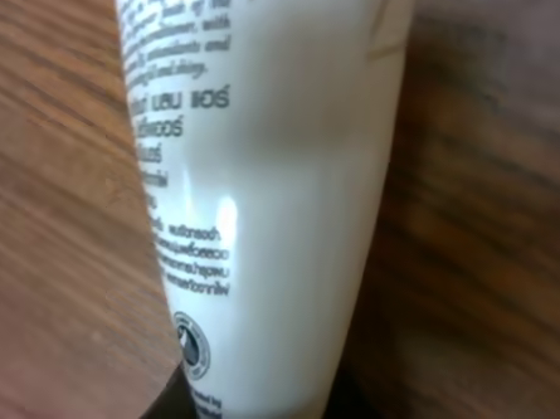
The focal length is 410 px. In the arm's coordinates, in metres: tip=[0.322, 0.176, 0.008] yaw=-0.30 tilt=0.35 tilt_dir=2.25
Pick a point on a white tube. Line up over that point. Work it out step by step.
White tube: at (262, 52)
Where the gripper would land: (280, 306)
Gap right in the picture ≈ 0.009 m, ignoring height (the point only appears left of the landing spot because of the viewpoint)
Gap up in the picture ≈ 0.061 m
Picture right, in the arm's axes = (cos(yaw), sin(yaw)) = (cos(-0.30), sin(-0.30)) = (0.955, -0.296)
Picture up, in the arm's axes = (-sin(yaw), cos(yaw)) = (0.296, 0.955)
Move = gap right × picture right + gap up × picture up = 0.009 × (0.955, -0.296) + 0.061 × (0.296, 0.955) = (0.027, 0.056) m
Target = tip + move = (0.322, 0.176) + (0.027, 0.056) = (0.349, 0.232) m
Distance to move = √(0.027² + 0.056²) = 0.062 m
Already lined up (within 0.02 m)? 0.062 ≥ 0.02, so no
